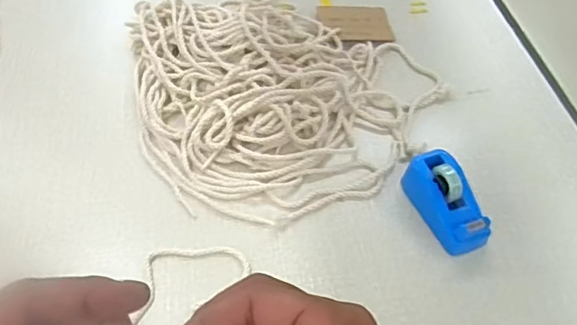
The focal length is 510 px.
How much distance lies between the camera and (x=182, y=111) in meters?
0.708

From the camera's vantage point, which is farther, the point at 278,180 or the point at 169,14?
the point at 169,14

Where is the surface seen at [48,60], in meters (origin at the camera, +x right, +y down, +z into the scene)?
(-0.375, -0.159, 0.773)

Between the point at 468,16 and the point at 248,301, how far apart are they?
758mm

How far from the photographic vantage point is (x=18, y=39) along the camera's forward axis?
79.6 centimetres

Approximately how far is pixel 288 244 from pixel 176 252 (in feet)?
0.433

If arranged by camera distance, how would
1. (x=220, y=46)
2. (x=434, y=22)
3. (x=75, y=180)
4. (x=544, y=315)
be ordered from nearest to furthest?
(x=544, y=315)
(x=75, y=180)
(x=220, y=46)
(x=434, y=22)

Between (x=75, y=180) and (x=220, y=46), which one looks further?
(x=220, y=46)

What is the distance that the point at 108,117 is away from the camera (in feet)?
2.340

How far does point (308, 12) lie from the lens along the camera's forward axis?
86.1cm

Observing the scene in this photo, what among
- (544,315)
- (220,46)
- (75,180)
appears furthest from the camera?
(220,46)

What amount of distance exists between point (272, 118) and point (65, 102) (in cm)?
31.1

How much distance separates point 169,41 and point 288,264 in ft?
1.265

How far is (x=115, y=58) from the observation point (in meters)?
0.789

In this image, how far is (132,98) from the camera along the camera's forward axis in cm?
72.9

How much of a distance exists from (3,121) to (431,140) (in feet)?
1.959

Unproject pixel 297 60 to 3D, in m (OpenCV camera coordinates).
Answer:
(0.014, -0.152, 0.761)

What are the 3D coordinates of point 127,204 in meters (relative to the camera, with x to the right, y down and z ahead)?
(-0.201, 0.053, 0.630)

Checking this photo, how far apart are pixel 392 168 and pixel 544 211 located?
0.185 metres

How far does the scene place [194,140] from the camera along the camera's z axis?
66.7cm

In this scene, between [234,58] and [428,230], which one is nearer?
[428,230]

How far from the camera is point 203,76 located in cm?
73.6

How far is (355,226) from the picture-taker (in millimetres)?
625
